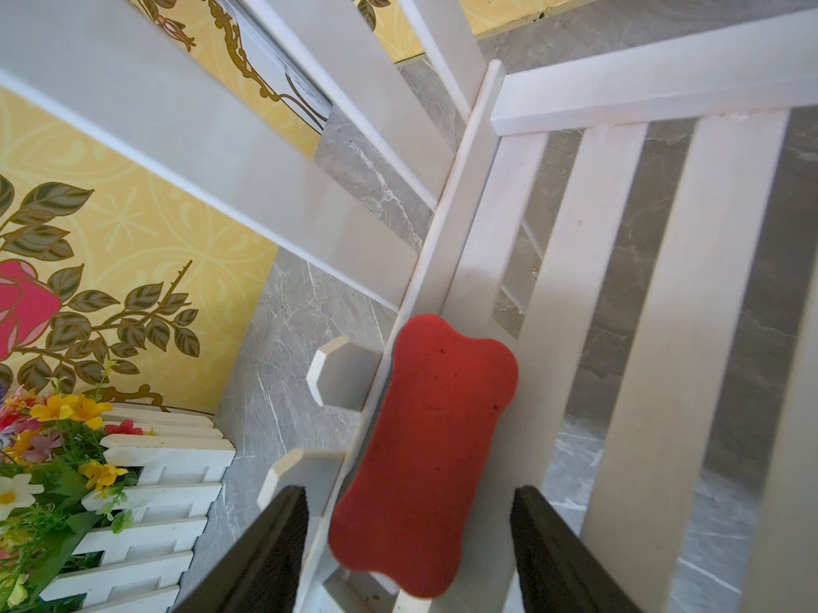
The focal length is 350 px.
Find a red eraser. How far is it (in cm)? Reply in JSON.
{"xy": [404, 507], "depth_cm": 9.8}
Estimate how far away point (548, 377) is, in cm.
10.8
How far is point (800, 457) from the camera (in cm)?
7.5
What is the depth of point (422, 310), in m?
0.13
